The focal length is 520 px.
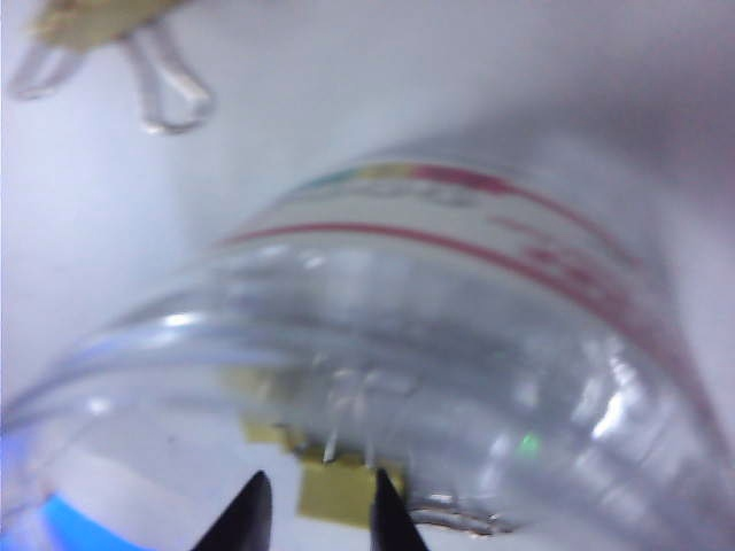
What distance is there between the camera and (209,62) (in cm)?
9.9

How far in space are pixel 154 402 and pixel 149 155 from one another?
0.228ft

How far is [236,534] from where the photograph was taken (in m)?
0.077

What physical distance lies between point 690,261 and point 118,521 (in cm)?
19.1

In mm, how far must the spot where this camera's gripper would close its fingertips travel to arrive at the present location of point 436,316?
36

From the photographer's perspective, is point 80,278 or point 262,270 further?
point 80,278

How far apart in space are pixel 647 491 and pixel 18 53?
0.161m

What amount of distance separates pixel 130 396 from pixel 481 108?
11.9 centimetres

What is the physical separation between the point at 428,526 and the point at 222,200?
94 mm

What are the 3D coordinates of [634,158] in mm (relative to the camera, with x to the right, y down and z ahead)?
(42, -19, 85)

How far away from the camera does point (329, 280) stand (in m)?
0.107

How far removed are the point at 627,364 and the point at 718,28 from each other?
0.057 m

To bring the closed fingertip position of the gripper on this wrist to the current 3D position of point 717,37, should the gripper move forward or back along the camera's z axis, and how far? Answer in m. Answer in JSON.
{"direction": "back", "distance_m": 0.021}

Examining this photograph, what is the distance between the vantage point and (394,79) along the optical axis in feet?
0.297

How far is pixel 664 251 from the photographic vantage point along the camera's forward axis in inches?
3.54

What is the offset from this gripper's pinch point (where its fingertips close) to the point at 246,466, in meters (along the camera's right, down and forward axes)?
(-0.027, 0.017, 0.051)

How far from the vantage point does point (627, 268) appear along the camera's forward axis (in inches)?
3.65

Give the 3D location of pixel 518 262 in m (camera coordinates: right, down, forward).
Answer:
(0.026, -0.002, 0.095)

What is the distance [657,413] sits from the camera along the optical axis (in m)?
0.101

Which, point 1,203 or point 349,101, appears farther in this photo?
point 1,203

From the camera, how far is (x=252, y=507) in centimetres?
8.2

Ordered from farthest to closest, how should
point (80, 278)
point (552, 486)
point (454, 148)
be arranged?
point (80, 278) → point (552, 486) → point (454, 148)

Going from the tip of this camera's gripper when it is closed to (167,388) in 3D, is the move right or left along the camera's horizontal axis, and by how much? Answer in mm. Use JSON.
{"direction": "left", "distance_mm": 45}

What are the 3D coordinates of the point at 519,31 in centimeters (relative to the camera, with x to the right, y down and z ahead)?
(2.3, -3.8, 8.2)

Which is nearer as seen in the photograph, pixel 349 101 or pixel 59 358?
pixel 349 101

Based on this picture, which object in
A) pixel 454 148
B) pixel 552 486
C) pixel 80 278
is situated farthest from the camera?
pixel 80 278

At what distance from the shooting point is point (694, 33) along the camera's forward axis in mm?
76
